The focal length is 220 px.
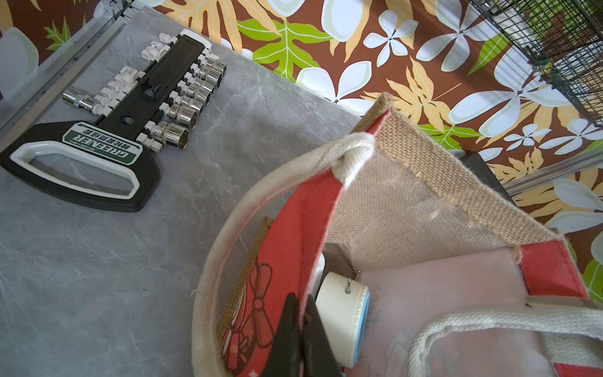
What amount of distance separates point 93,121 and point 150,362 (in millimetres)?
265

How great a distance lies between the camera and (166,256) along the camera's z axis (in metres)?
0.249

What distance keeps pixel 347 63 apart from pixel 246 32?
0.729 feet

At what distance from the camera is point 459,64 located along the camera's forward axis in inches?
18.25

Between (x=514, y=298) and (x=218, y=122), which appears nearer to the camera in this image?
(x=514, y=298)

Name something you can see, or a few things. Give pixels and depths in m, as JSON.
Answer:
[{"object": "canvas bag", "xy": [409, 200], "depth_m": 0.189}]

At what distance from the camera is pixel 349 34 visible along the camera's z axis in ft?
1.416

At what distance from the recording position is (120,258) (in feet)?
0.751

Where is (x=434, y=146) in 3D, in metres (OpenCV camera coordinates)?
(0.087, -0.026, 0.143)

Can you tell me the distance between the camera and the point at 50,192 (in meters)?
0.216

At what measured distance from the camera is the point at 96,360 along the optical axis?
19.4 centimetres

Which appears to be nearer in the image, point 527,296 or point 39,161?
point 527,296

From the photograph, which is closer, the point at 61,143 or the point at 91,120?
the point at 61,143

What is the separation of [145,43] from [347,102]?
1.409 feet

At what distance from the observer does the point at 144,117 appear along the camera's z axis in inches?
11.16

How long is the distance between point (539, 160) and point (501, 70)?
1.373 feet

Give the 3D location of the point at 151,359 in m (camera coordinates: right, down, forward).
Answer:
(-0.146, 0.155, 0.210)

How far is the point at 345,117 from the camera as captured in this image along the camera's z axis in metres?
0.527
